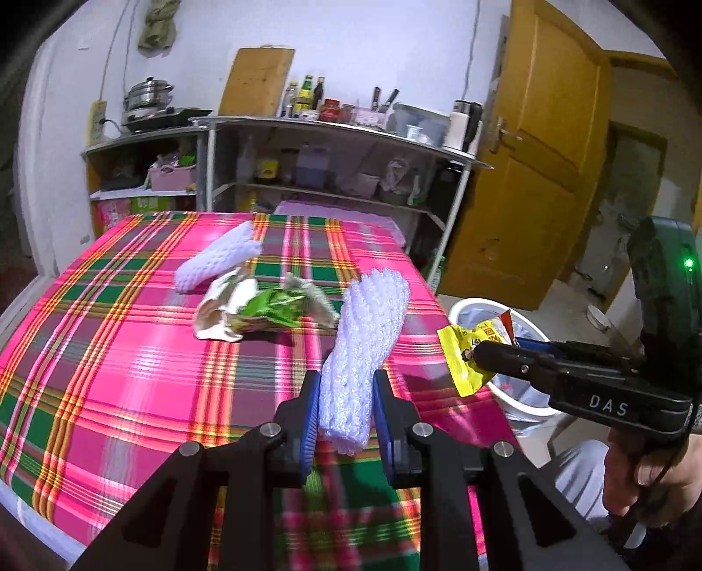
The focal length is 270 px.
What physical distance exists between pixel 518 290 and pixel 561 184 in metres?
0.696

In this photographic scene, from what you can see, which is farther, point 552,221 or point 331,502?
point 552,221

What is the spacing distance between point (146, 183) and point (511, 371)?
4.331 feet

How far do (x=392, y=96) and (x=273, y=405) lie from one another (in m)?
1.456

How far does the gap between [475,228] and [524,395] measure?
100.0 centimetres

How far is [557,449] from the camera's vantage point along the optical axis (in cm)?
66.4

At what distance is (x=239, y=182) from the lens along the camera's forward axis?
113.2 cm

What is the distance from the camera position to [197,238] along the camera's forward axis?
1.275ft

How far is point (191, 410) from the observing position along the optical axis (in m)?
0.171

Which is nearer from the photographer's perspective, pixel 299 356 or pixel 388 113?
pixel 299 356

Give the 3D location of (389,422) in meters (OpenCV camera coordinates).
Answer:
(0.014, 0.039, 0.085)

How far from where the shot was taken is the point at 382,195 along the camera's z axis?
1239 mm

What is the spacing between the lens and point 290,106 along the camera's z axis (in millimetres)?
1034

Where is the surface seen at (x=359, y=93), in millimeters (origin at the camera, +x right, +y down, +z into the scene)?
(56, -1073, 1043)

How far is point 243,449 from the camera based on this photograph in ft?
0.225

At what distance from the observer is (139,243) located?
34.5cm

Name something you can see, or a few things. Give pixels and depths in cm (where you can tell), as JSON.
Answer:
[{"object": "plaid tablecloth", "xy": [132, 374], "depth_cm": 17.6}, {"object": "yellow door", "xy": [527, 176], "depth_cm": 99.9}, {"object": "white foam net sleeve", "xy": [364, 343]}]

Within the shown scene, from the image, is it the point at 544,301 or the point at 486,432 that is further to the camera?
the point at 544,301
